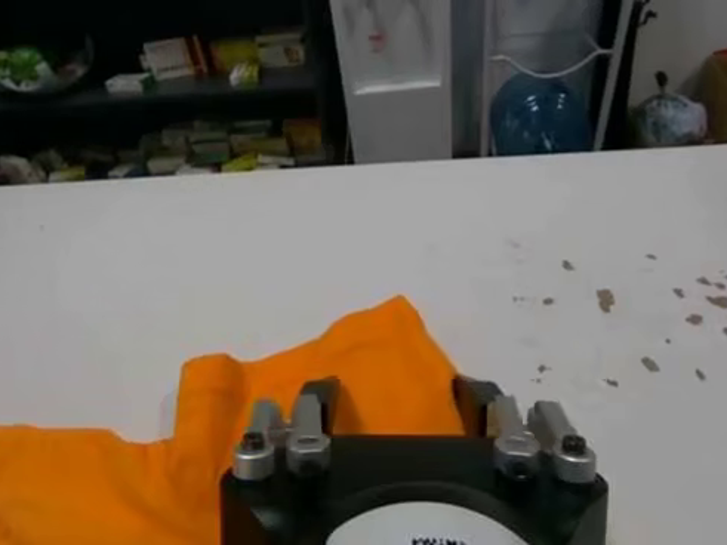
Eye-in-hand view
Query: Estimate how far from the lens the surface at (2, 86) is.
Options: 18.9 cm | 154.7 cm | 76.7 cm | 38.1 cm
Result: 154.7 cm
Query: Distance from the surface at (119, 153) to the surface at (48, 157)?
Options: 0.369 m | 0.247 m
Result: 0.247 m
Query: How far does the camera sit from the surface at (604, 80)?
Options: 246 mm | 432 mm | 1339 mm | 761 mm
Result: 1339 mm
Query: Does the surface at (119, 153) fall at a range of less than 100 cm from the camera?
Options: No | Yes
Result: No
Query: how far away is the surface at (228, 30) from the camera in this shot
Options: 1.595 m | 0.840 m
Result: 1.595 m
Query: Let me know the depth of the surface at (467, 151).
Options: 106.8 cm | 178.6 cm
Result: 178.6 cm
